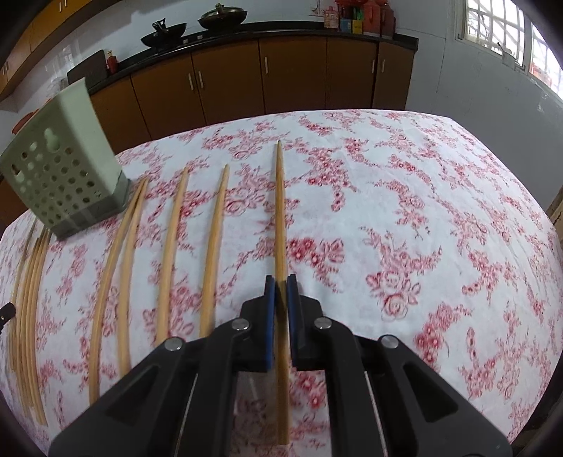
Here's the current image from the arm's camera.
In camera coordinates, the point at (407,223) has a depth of 153 mm.
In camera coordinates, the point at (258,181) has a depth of 189 mm.
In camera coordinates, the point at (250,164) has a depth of 207 mm.
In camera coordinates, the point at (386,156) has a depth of 213 mm.
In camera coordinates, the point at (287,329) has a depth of 111 mm.
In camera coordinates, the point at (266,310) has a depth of 87 mm.
